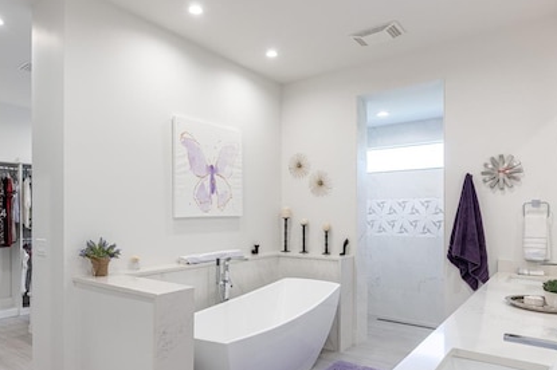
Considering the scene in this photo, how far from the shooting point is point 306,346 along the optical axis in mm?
2936

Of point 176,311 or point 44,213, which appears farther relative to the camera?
point 44,213

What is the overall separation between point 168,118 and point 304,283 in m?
1.97

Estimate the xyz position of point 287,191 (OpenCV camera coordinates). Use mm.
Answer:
(100, 81, 4440)

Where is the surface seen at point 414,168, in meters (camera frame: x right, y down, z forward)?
(1.76, -0.20, 5.18)

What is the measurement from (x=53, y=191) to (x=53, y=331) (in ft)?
3.09

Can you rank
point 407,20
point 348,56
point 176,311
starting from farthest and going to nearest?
point 348,56, point 407,20, point 176,311

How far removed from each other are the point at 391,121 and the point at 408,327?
8.76 ft

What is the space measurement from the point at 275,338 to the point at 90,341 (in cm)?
119

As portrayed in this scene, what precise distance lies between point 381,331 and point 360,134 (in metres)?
2.28

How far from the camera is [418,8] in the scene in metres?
3.02

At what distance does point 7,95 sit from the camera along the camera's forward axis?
4910 mm

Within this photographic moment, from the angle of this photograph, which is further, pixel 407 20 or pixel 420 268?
pixel 420 268

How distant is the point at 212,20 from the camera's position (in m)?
3.12

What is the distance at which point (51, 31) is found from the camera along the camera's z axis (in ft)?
8.69

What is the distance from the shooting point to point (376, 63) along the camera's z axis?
13.0 ft

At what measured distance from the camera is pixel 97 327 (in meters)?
2.31

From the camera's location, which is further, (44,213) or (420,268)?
(420,268)

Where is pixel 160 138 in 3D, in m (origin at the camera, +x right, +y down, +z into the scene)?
(-0.95, -0.36, 3.12)

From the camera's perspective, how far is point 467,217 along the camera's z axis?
3.29 meters

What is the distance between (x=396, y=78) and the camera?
3848 mm

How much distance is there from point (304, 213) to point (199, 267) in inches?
57.5

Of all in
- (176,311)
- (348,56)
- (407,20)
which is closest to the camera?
(176,311)
